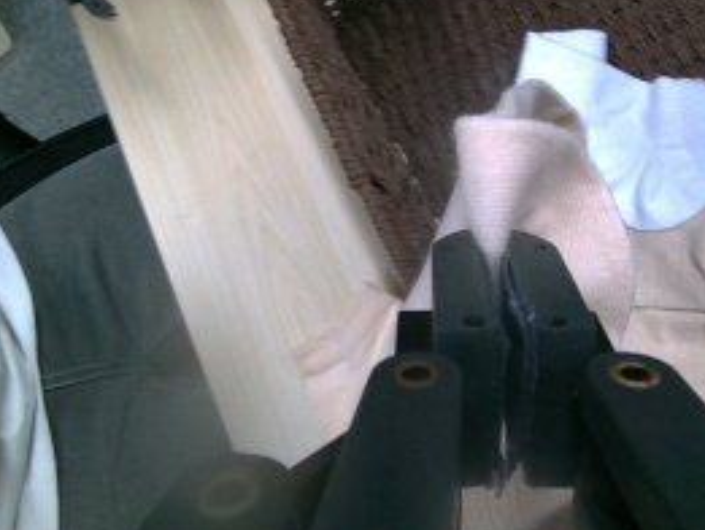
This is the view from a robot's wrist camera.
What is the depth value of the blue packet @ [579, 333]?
I can't see the blue packet here.
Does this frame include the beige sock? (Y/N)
Y
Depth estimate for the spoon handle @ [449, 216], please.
I'd need a view that shows the spoon handle, and this one doesn't.
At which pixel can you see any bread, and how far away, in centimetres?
I can't find the bread in this picture.
